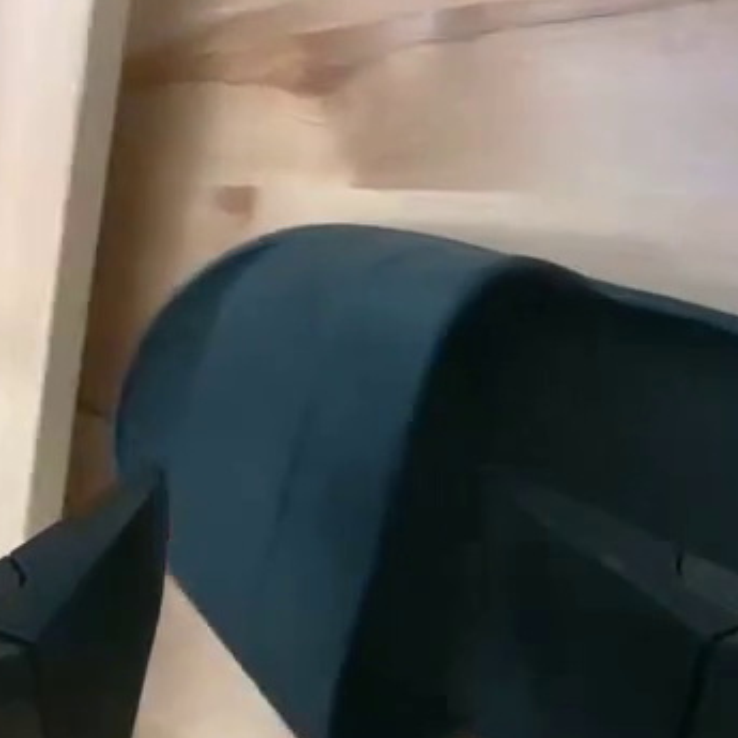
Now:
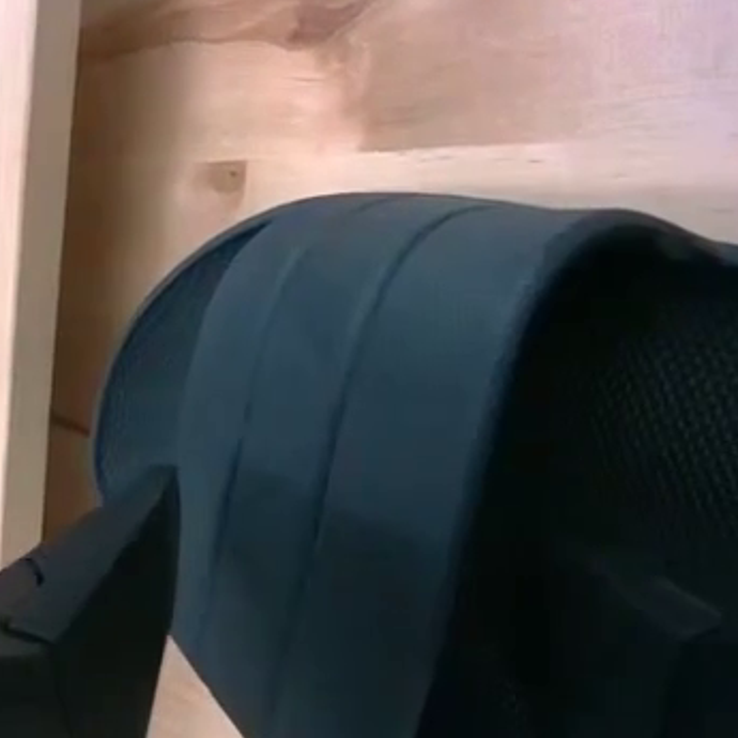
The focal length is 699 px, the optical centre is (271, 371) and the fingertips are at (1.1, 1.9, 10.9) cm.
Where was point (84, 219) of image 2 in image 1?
[114, 226]
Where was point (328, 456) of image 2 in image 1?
[298, 446]
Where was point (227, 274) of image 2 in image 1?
[234, 287]
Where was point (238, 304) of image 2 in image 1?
[240, 313]
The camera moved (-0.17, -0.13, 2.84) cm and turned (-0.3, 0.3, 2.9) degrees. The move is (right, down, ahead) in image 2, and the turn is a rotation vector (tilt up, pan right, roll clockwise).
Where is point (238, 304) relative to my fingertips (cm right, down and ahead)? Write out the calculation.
In image 1: (240, 313)
Lens distortion: small
Without the rotation = (240, 313) rotated by (0.3, -0.3, -2.9) degrees = (233, 311)
Disparity in y = 311 - 304 = 7 px, too small to triangulate
Depth by eye: about 11.1 cm
Right of the camera = (x - centre x) * depth / focal length = (238 - 271) * 11.1 / 699 = -0.5 cm
Down from the camera = (y - centre y) * depth / focal length = (304 - 371) * 11.1 / 699 = -1.1 cm
From the fingertips = (right, down, depth) - fingertips = (-0.5, -1.1, 11.1) - (1.1, 1.9, 10.9) = (-1.6, -3.0, 0.2) cm
If I closed now, would that point be between the fingertips? no
